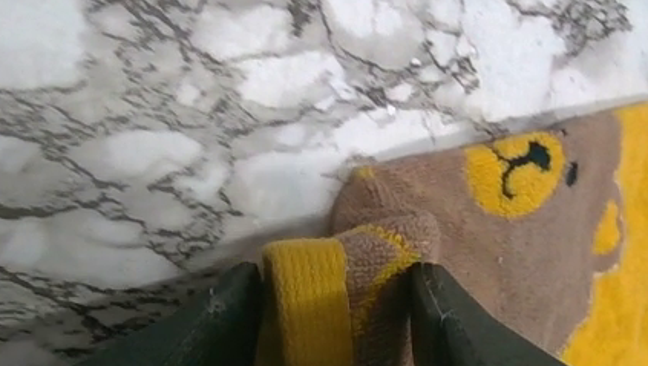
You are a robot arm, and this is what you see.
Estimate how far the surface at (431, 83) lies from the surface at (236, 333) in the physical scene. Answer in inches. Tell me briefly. Somewhere around 4.1 inches.
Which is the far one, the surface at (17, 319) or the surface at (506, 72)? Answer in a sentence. The surface at (506, 72) is the more distant one.
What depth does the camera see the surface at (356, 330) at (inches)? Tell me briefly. Roughly 5.8 inches from the viewpoint.
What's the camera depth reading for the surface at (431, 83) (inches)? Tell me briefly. Roughly 7.7 inches from the viewpoint.
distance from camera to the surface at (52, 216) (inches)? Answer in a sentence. It's roughly 4.9 inches from the lens.
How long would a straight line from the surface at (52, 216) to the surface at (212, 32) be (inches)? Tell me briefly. ~2.0 inches
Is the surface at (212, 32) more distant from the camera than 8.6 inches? No
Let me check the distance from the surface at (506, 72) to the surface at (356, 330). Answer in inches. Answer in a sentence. I get 4.5 inches.
